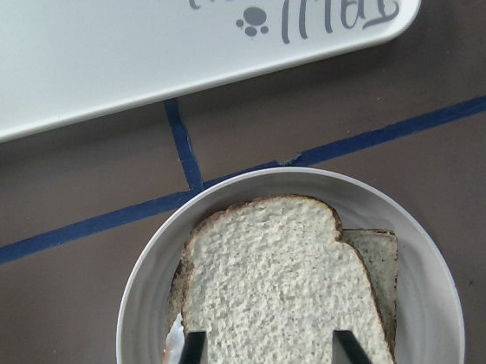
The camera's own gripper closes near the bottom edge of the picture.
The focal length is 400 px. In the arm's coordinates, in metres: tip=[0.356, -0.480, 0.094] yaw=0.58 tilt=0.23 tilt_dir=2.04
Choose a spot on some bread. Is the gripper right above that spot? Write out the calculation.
Bread: at (281, 294)
Spot straight below the gripper: (260, 331)
Offset right in the image: about 0.012 m
Offset up in the image: about 0.018 m
Image right, in the arm's axes = (cos(yaw), sin(yaw)) = (cos(0.58), sin(0.58)) = (0.836, 0.548)
Image up, in the arm's axes = (-sin(yaw), cos(yaw)) = (-0.548, 0.836)
Move = offset right * image right + offset up * image up = 0.012 * (0.836, 0.548) + 0.018 * (-0.548, 0.836) = (0.000, 0.022) m
Goal = tip + move = (0.356, -0.480) + (0.000, 0.022) = (0.356, -0.458) m
Distance to move = sqrt(0.000^2 + 0.022^2) = 0.022 m
Lined up (within 0.02 m)? 0.022 >= 0.02, so no
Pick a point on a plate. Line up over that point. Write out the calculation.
Plate: at (147, 304)
Spot straight below the gripper: (260, 331)
Offset right in the image: about -0.064 m
Offset up in the image: about 0.011 m
Image right, in the arm's axes = (cos(yaw), sin(yaw)) = (cos(0.58), sin(0.58)) = (0.836, 0.548)
Image up, in the arm's axes = (-sin(yaw), cos(yaw)) = (-0.548, 0.836)
Move = offset right * image right + offset up * image up = -0.064 * (0.836, 0.548) + 0.011 * (-0.548, 0.836) = (-0.060, -0.026) m
Goal = tip + move = (0.356, -0.480) + (-0.060, -0.026) = (0.296, -0.506) m
Distance to move = sqrt((-0.060)^2 + (-0.026)^2) = 0.065 m
Lined up already (within 0.02 m)? 0.065 >= 0.02, so no
